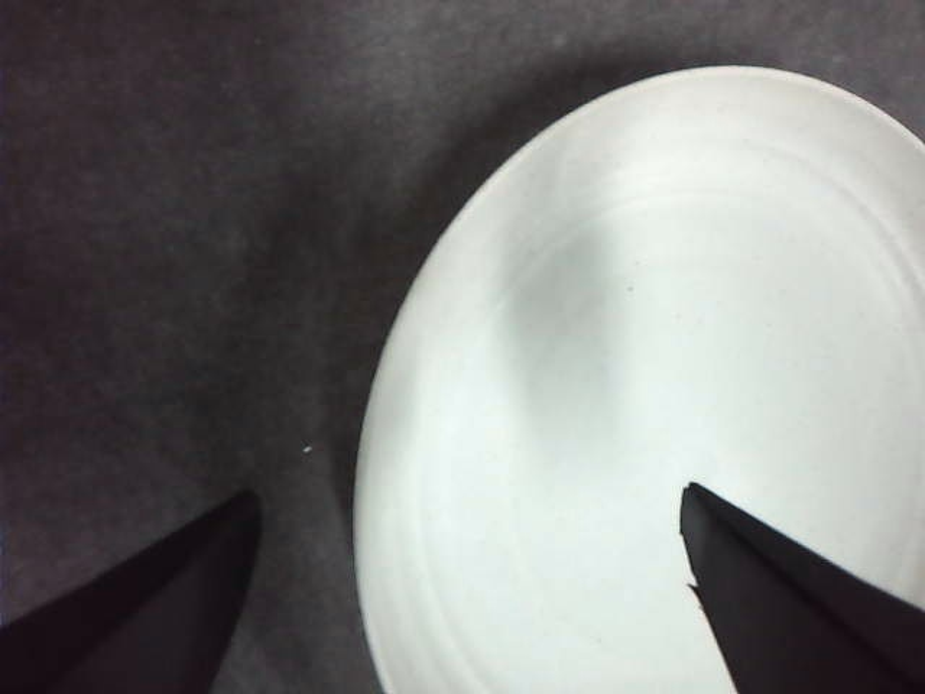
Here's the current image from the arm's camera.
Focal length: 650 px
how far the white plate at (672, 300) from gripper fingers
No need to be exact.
around 9 centimetres

